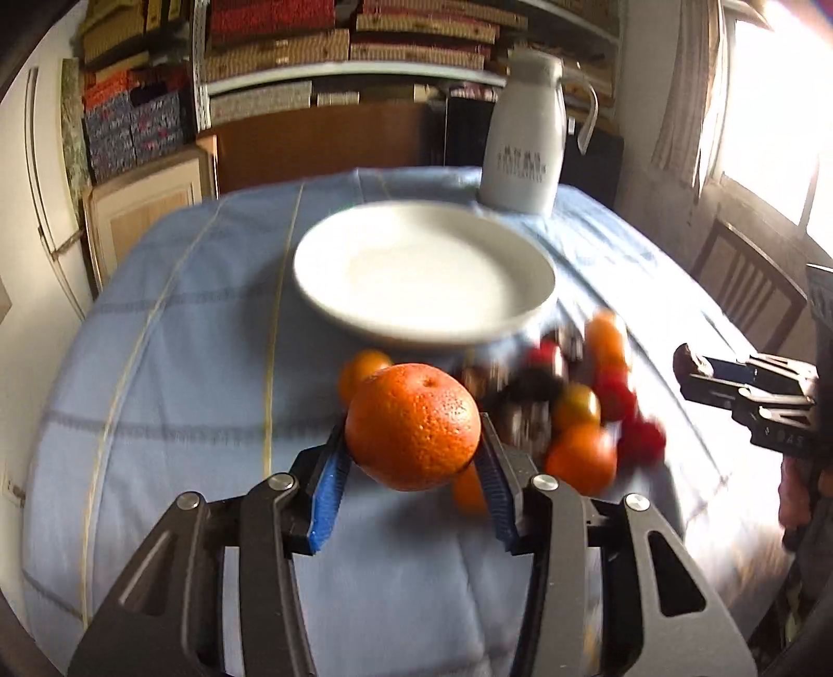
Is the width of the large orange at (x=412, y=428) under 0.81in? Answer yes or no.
No
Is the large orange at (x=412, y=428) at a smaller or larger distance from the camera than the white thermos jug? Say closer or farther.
Closer
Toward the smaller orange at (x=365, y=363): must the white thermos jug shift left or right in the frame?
Left
